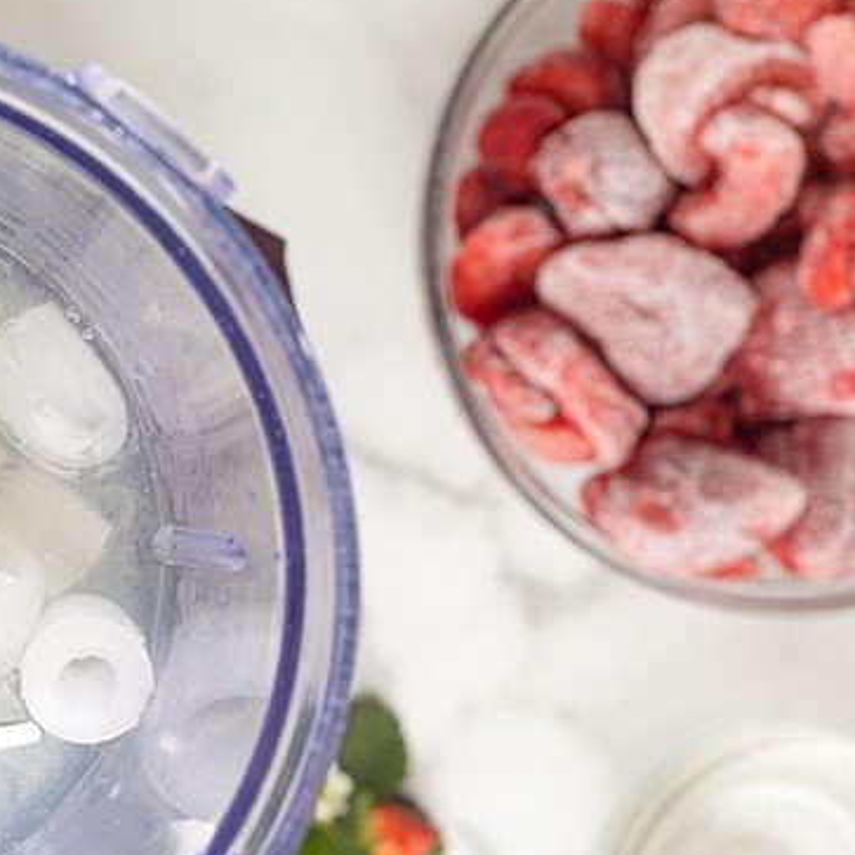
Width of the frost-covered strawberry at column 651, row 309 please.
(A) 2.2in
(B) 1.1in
(B)
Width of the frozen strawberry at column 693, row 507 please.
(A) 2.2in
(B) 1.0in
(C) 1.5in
(B)
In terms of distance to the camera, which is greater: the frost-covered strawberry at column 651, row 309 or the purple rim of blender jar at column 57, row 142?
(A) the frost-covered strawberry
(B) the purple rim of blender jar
(A)
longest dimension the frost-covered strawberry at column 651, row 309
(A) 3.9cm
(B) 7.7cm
(A)
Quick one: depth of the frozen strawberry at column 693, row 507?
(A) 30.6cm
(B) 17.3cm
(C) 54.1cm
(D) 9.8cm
(C)
